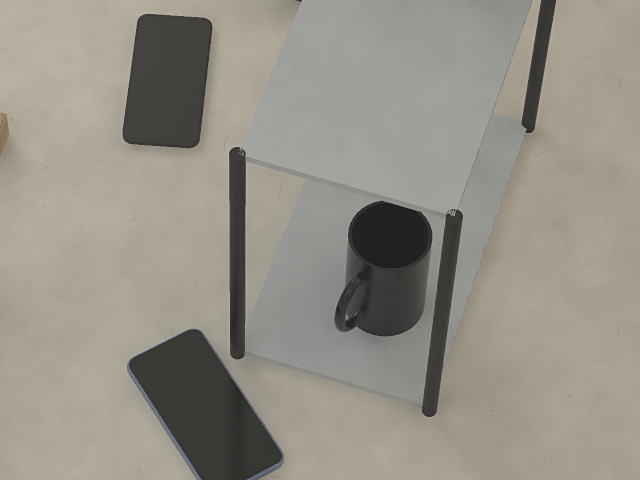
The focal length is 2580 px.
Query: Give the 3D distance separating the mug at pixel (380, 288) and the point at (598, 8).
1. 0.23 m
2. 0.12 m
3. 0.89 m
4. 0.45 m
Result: 4
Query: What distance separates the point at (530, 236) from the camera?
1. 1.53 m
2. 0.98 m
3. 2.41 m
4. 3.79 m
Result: 3
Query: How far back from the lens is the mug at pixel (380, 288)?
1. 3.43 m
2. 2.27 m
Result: 2
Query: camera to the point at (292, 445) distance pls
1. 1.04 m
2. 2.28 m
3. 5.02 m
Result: 2
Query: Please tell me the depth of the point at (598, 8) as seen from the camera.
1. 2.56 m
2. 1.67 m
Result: 1
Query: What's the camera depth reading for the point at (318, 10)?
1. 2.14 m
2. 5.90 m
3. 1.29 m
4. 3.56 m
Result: 1
